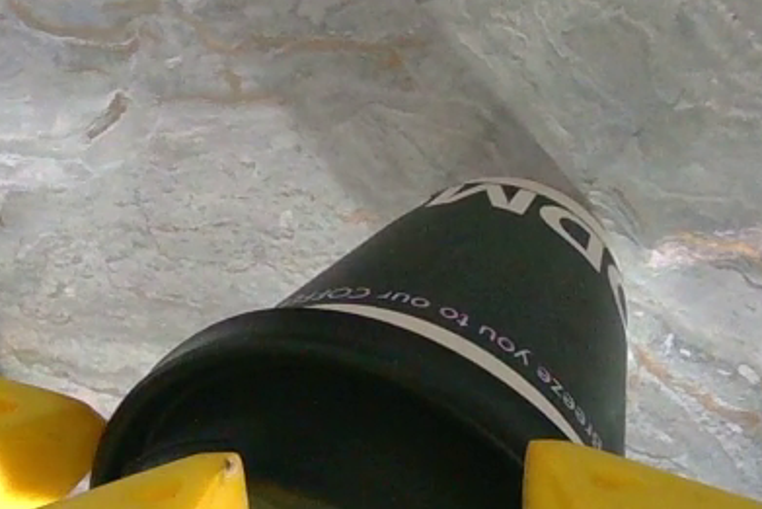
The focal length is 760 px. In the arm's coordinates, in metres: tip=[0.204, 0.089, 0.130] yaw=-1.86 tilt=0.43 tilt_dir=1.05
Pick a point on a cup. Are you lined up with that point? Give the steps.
Cup: pixel (501, 291)
Where the gripper would land: (393, 469)
Error right in the picture ≈ 0.002 m
Error up in the picture ≈ 0.004 m
Picture right, in the arm's axes = (cos(yaw), sin(yaw)) = (cos(-1.86), sin(-1.86)) = (-0.285, -0.958)
Picture up, in the arm's axes = (-sin(yaw), cos(yaw)) = (0.958, -0.285)
Move = error right × picture right + error up × picture up = 0.002 × (-0.285, -0.958) + 0.004 × (0.958, -0.285) = (0.003, -0.003) m
Target = tip + move = (0.204, 0.089) + (0.003, -0.003) = (0.207, 0.086) m
Length of the move = √(0.003² + (-0.003)²) = 0.004 m
Lined up (within 0.02 m)? 0.004 < 0.02, so yes
